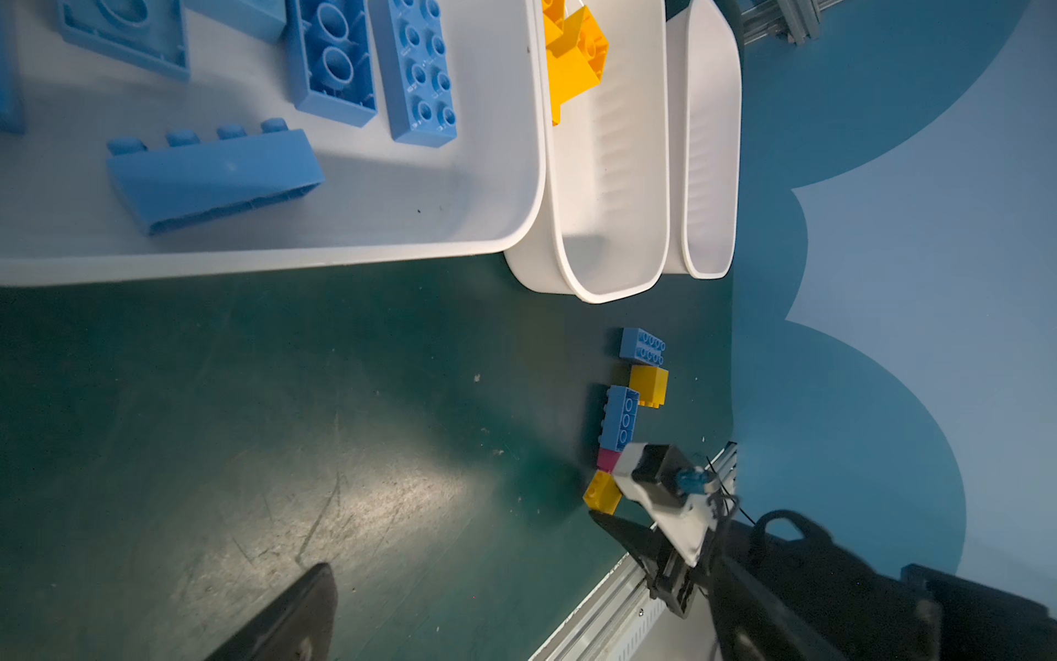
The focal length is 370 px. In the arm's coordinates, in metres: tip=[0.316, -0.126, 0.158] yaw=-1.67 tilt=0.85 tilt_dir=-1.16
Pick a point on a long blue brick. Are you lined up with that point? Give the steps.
Long blue brick: at (328, 44)
Spot straight below the gripper: (321, 440)
Gap right in the picture ≈ 0.005 m
Gap up in the picture ≈ 0.176 m
Picture right, in the arm's axes = (cos(yaw), sin(yaw)) = (cos(-1.67), sin(-1.67)) = (-0.099, -0.995)
Picture up, in the arm's axes = (-sin(yaw), cos(yaw)) = (0.995, -0.099)
Move = gap right × picture right + gap up × picture up = 0.005 × (-0.099, -0.995) + 0.176 × (0.995, -0.099) = (0.175, -0.022) m
Goal = tip + move = (0.316, -0.126) + (0.175, -0.022) = (0.491, -0.148) m
Length of the move = √(0.175² + (-0.022)²) = 0.176 m
Lined up (within 0.02 m)? 0.176 ≥ 0.02, so no
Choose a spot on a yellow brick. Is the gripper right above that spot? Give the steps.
Yellow brick: at (647, 384)
Spot straight below the gripper: (321, 440)
Gap right in the picture ≈ 0.337 m
Gap up in the picture ≈ -0.011 m, after correcting for the viewing angle (in raw pixels, the point is above the landing spot)
Picture right, in the arm's axes = (cos(yaw), sin(yaw)) = (cos(-1.67), sin(-1.67)) = (-0.099, -0.995)
Picture up, in the arm's axes = (-sin(yaw), cos(yaw)) = (0.995, -0.099)
Move = gap right × picture right + gap up × picture up = 0.337 × (-0.099, -0.995) + (-0.011) × (0.995, -0.099) = (-0.044, -0.334) m
Goal = tip + move = (0.316, -0.126) + (-0.044, -0.334) = (0.272, -0.460) m
Length of the move = √((-0.044)² + (-0.334)²) = 0.337 m
Lined up (within 0.02 m)? 0.337 ≥ 0.02, so no
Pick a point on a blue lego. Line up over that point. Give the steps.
Blue lego: at (196, 182)
Spot straight below the gripper: (321, 440)
Gap right in the picture ≈ -0.047 m
Gap up in the picture ≈ 0.105 m
Picture right, in the arm's axes = (cos(yaw), sin(yaw)) = (cos(-1.67), sin(-1.67)) = (-0.099, -0.995)
Picture up, in the arm's axes = (-sin(yaw), cos(yaw)) = (0.995, -0.099)
Move = gap right × picture right + gap up × picture up = -0.047 × (-0.099, -0.995) + 0.105 × (0.995, -0.099) = (0.109, 0.036) m
Goal = tip + move = (0.316, -0.126) + (0.109, 0.036) = (0.425, -0.090) m
Length of the move = √(0.109² + 0.036²) = 0.115 m
Lined up already (within 0.02 m)? 0.115 ≥ 0.02, so no
